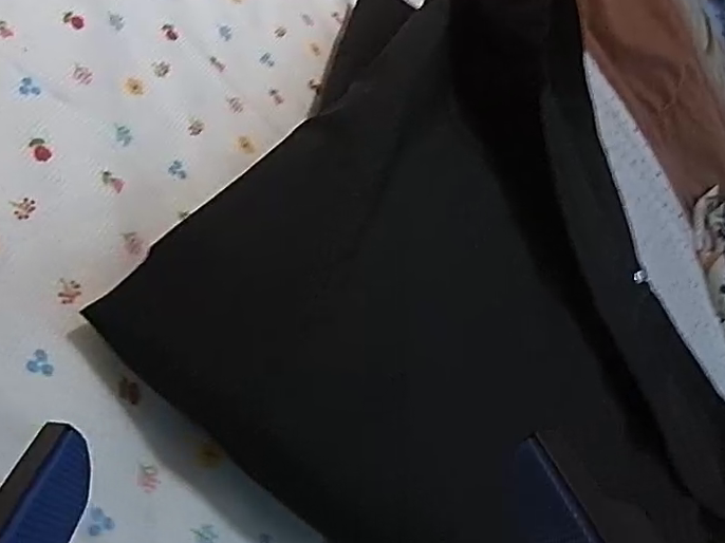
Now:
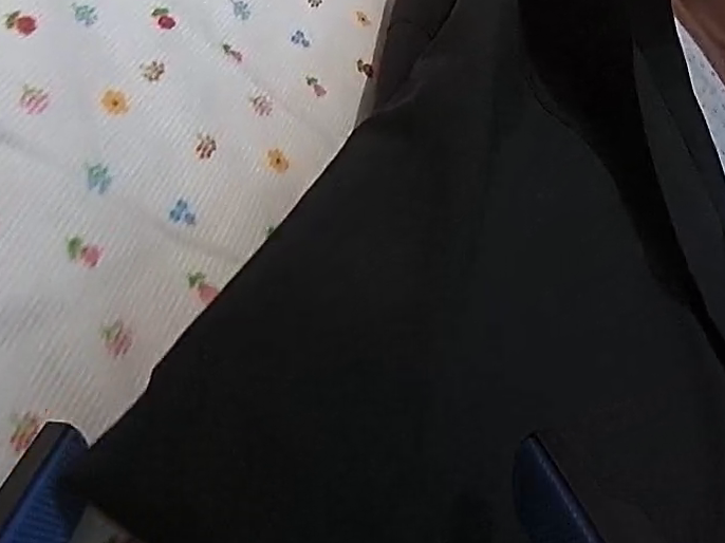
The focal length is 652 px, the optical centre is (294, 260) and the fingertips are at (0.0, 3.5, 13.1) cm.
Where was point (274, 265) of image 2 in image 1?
[231, 210]
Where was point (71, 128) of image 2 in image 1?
[106, 99]
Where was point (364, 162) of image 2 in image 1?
[299, 148]
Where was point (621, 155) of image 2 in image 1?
[518, 176]
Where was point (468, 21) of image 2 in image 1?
[396, 58]
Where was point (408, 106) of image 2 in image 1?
[339, 112]
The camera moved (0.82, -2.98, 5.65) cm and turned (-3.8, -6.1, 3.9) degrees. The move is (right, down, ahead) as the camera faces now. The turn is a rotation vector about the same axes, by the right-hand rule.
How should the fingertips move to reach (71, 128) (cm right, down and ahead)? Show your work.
Match in image 1: (106, 99)
Lens distortion: significant, but it mostly cancels in the depth
Without the rotation = (106, 99) rotated by (3.8, 6.1, -3.9) degrees = (165, 68)
Disparity in x = 165 - 71 = 94 px
Pixels from centre = 165 - 294 = -129 px
Depth = (focal length * move right - pixels from centre * move ahead) / disparity = (652 * 0.82 - (-129) * 5.65) / 94 = (534.64 - (-728.85)) / 94 = 1263.49 / 94 = 13.4 cm
Right of the camera ~ -4.9 cm
Down from the camera ~ -2.9 cm
From the fingertips = (right, down, depth) - fingertips = (-4.9, -2.9, 13.4) - (0.0, 3.5, 13.1) = (-4.9, -6.4, 0.3) cm
Is that point where the fingertips would close? no
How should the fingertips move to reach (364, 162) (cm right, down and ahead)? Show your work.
Match in image 1: (299, 148)
Lens distortion: small
Without the rotation = (299, 148) rotated by (3.8, 6.1, -3.9) degrees = (360, 100)
Disparity in y = 100 - 162 = -62 px
Pixels from centre = 100 - 260 = -160 px
Depth = (focal length * move down - pixels from centre * move ahead) / disparity = (652 * (-2.98) - (-160) * 5.65) / (-62) = (-1942.96 - (-904)) / (-62) = -1038.96 / (-62) = 16.8 cm
Right of the camera = (x - centre x) * depth / focal length = (364 - 294) * 16.8 / 652 = 1.8 cm
Down from the camera = (y - centre y) * depth / focal length = (162 - 260) * 16.8 / 652 = -2.5 cm
From the fingertips = (right, down, depth) - fingertips = (1.8, -2.5, 16.8) - (0.0, 3.5, 13.1) = (1.8, -6.0, 3.7) cm
Is that point where the fingertips would close? no
